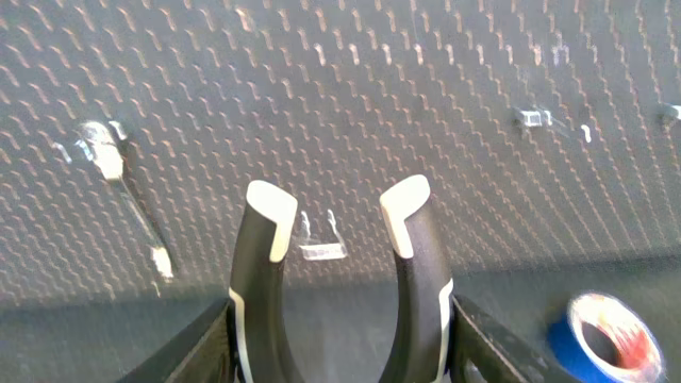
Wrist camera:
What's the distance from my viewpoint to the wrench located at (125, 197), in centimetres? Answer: Approx. 32.4 centimetres.
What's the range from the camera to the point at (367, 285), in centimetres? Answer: Approx. 43.8 centimetres.
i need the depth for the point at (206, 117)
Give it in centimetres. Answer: Approx. 28.2 centimetres.
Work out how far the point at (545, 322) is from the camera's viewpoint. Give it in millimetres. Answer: Approx. 427 millimetres.
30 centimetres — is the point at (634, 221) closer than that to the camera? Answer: No.
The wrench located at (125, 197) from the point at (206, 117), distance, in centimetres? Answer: Approx. 12.2 centimetres.
